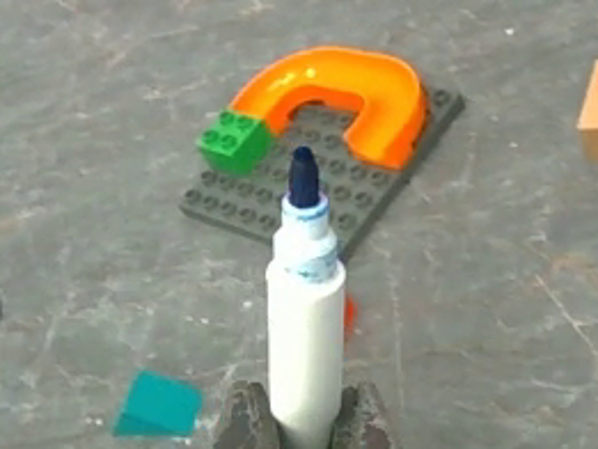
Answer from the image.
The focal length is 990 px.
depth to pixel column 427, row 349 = 46.3 centimeters
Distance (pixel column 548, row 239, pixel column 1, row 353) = 32.7 centimeters
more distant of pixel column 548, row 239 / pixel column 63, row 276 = Pixel column 63, row 276
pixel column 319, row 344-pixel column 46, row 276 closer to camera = Pixel column 319, row 344
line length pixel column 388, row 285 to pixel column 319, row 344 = 38.5 centimeters
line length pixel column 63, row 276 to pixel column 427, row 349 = 25.7 centimeters
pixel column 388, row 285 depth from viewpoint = 49.9 centimeters
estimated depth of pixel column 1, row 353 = 59.1 centimeters
